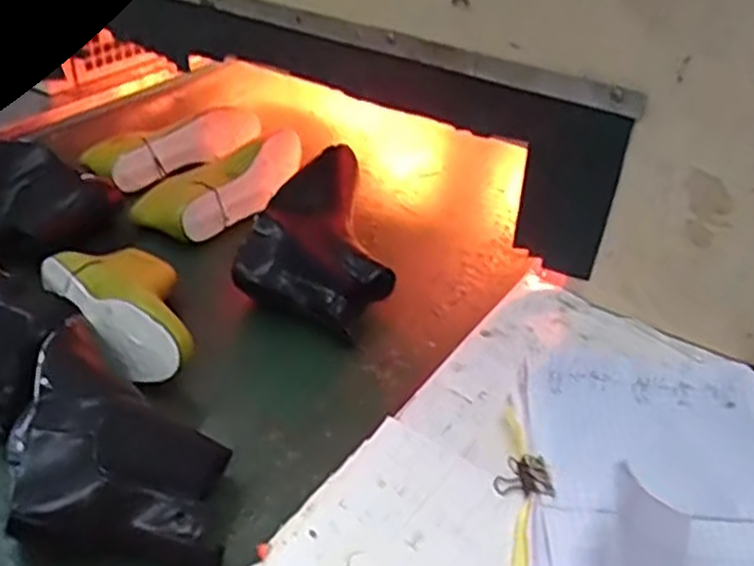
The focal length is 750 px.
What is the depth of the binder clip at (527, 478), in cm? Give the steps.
Edges: (492, 484), (553, 484)
Physical span ~ 4.7 cm
Apparent span = 553 - 492 = 61 px
Depth = focal length * physical span / apparent span = 750 * 4.7 / 61 = 57.8 cm
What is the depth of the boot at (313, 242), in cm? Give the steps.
Edges: (354, 152), (240, 290)
Physical span ~ 19.6 cm
Apparent span = sqrt((354 - 240)**2 + (290 - 152)**2) = 179 px
Depth = focal length * physical span / apparent span = 750 * 19.6 / 179 = 82.1 cm
